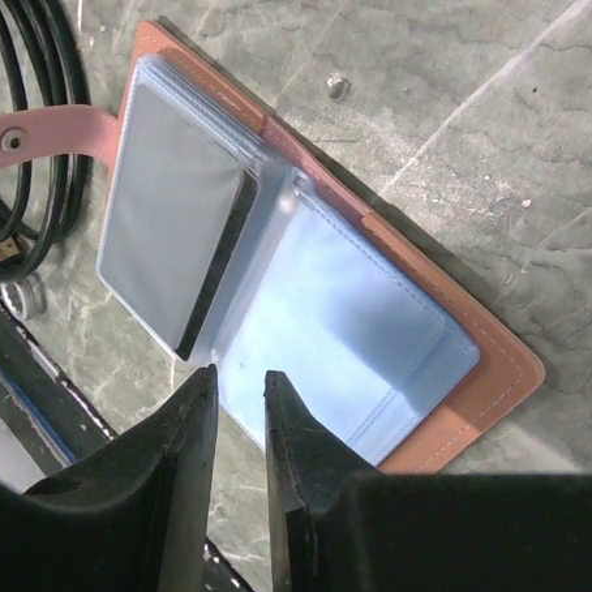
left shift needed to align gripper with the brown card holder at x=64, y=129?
yes
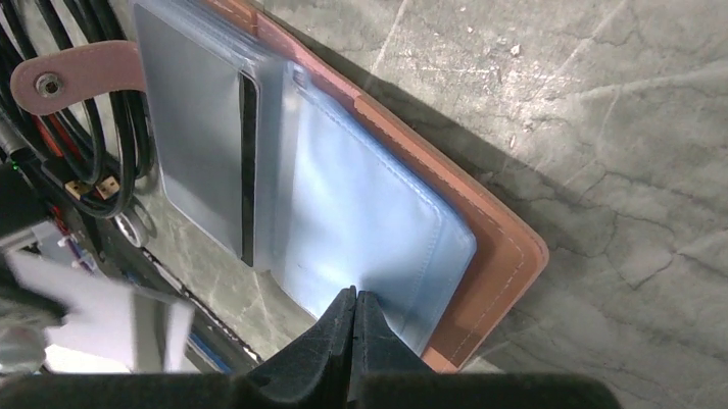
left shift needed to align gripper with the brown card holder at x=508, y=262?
no
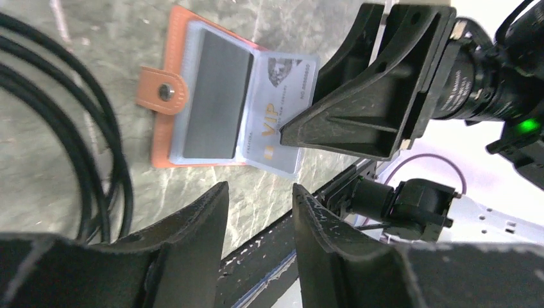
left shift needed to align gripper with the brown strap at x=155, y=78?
yes
